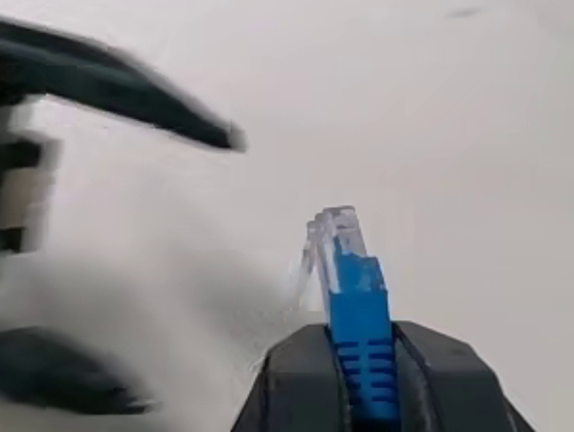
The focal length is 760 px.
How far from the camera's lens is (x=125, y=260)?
29.0cm

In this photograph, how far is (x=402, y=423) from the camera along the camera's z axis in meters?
0.079

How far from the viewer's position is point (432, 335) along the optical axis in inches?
3.40

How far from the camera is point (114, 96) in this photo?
188 millimetres

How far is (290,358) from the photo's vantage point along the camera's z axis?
83 millimetres

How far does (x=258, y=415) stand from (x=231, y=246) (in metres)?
0.215

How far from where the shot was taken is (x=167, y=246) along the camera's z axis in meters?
0.292

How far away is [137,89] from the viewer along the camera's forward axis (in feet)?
0.611

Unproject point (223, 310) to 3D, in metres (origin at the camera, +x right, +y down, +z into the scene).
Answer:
(-0.022, 0.033, 0.265)

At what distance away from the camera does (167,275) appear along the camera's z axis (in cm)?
28.1

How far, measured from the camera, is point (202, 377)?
243mm

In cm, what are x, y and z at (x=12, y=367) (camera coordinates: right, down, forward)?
(-7.3, 4.1, 19.9)

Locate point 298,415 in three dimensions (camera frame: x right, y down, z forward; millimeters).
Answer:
(1, 19, 72)
